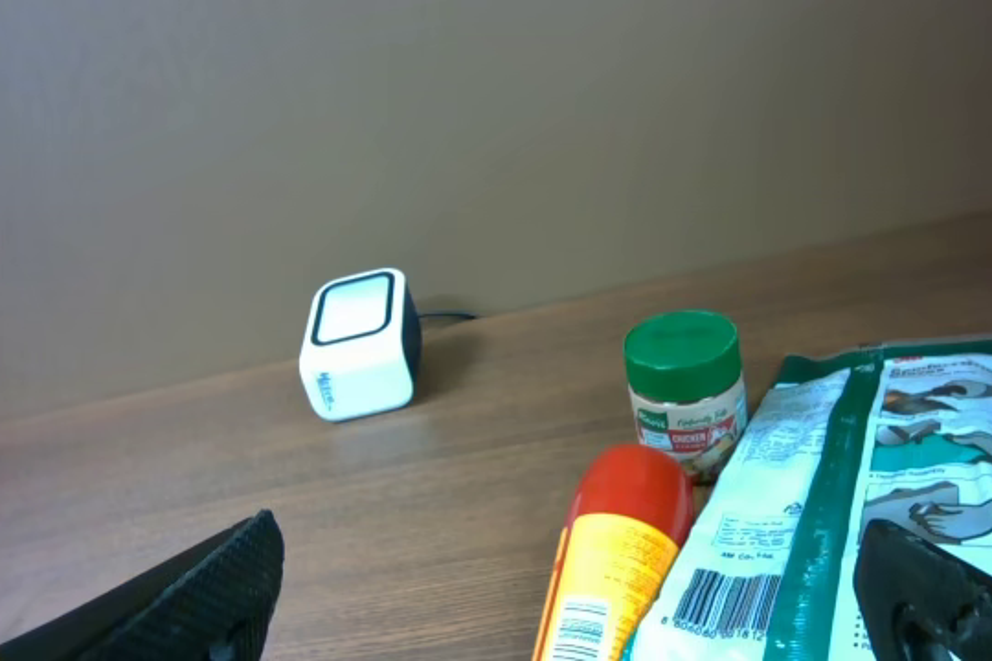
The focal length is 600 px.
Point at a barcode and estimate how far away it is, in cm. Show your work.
Location: (724, 606)
Opposite edges: (681, 601), (771, 608)
Apparent size = √((771 − 681)² + (608 − 601)²) = 90 px
Physical size ≈ 3.3 cm
Depth = focal length × physical size ÷ apparent size = 600 × 3.3 ÷ 90 = 22.0 cm
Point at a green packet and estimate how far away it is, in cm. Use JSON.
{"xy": [882, 432], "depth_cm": 27.9}
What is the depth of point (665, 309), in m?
0.558
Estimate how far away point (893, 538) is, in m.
0.085
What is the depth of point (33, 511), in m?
0.485
